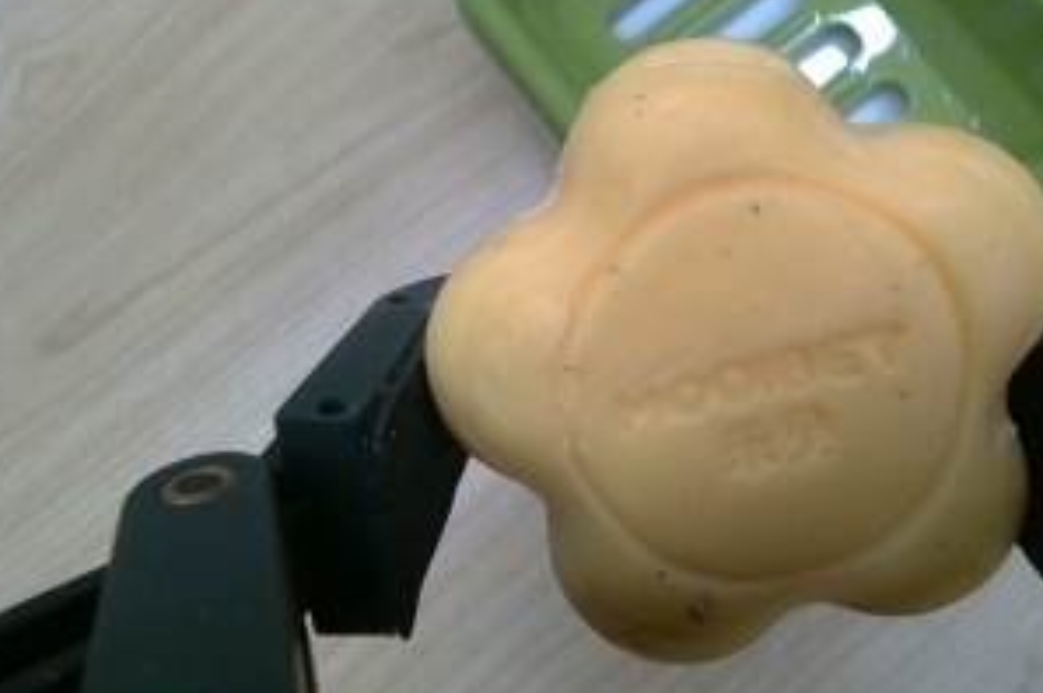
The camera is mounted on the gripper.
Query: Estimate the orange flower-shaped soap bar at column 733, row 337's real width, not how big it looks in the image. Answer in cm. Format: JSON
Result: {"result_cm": 6.0}
